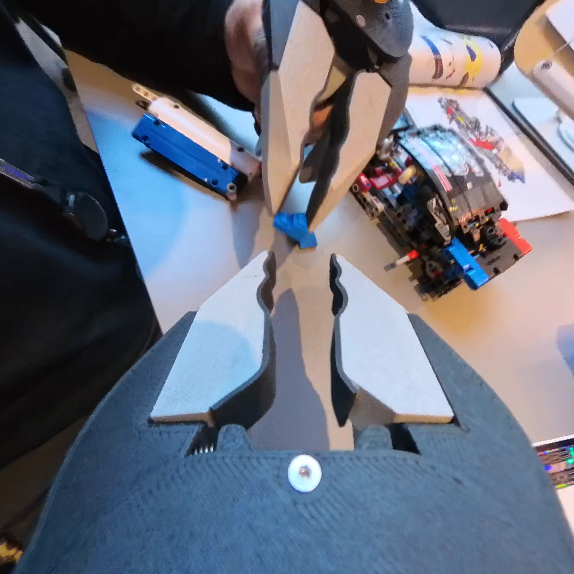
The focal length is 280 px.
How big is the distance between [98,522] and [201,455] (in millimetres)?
17

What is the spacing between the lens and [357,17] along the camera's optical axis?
14.0 centimetres

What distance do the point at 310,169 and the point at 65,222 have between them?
0.15m

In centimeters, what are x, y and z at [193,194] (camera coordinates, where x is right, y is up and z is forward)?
(-7.8, 7.8, 23.8)

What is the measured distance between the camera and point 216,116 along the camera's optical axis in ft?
0.93

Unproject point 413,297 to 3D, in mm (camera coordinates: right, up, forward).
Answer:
(116, -10, 242)

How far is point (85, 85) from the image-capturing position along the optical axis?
260mm

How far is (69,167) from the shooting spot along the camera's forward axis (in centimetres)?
19.1

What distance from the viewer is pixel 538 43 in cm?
36.4

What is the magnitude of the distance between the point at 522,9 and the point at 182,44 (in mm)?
547

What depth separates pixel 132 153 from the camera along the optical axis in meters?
0.24

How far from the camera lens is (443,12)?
1.695 ft

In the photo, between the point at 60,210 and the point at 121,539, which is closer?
the point at 121,539

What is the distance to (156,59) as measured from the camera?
0.837ft

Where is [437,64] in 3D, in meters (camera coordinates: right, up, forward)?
(0.210, 0.308, 0.365)

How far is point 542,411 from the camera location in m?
0.22

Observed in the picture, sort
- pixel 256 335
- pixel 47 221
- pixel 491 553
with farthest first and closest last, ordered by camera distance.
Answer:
1. pixel 47 221
2. pixel 256 335
3. pixel 491 553

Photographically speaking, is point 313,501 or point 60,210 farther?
point 60,210

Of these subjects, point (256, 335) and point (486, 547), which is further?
point (256, 335)

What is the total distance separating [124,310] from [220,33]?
22.2 cm

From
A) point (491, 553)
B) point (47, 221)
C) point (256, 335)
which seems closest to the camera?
point (491, 553)

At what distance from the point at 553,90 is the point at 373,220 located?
0.36m

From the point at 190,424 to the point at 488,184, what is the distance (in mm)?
283
